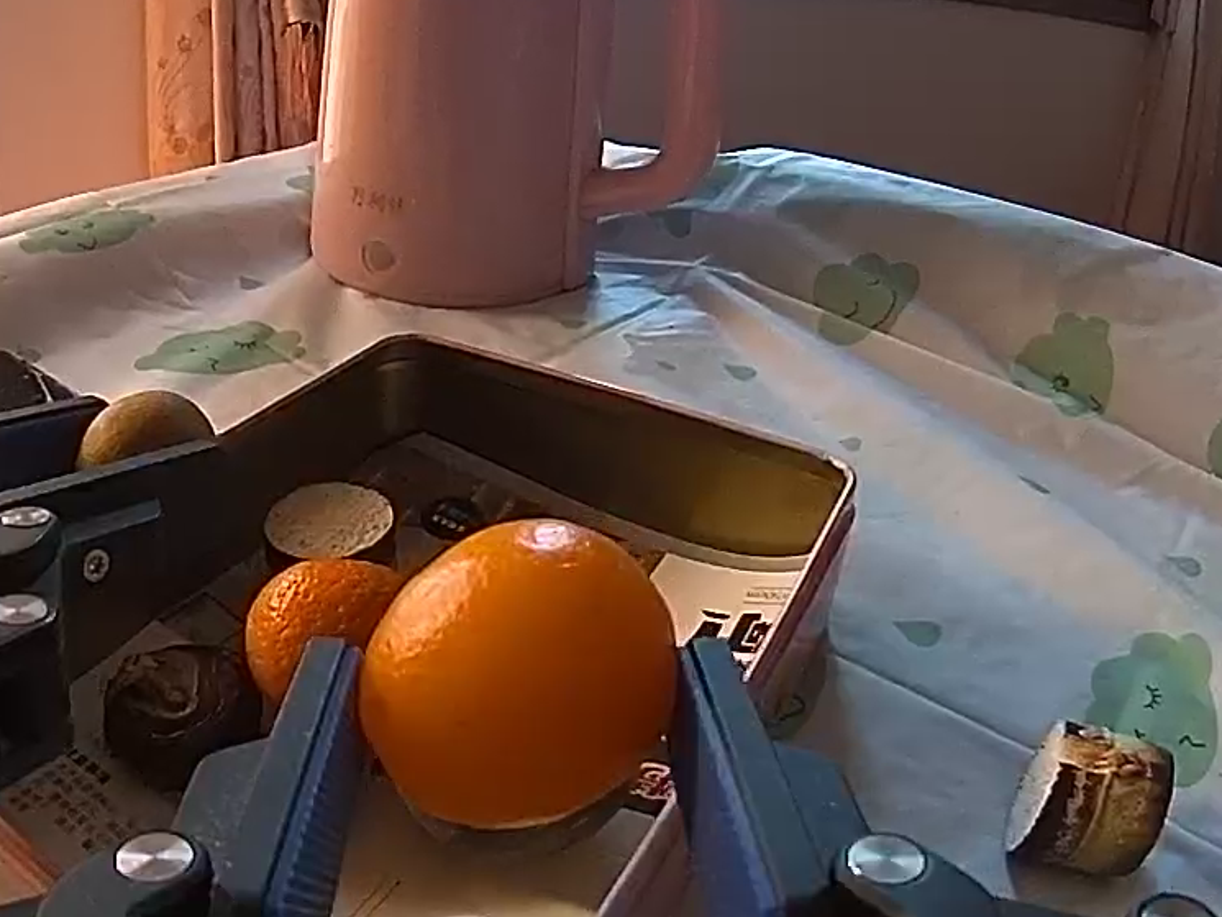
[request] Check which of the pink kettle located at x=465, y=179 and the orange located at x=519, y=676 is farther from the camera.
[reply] The pink kettle.
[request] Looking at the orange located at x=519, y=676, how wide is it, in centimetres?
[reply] 3.7 centimetres.
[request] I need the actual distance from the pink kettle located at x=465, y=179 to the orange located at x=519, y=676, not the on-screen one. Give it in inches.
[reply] 13.6 inches.
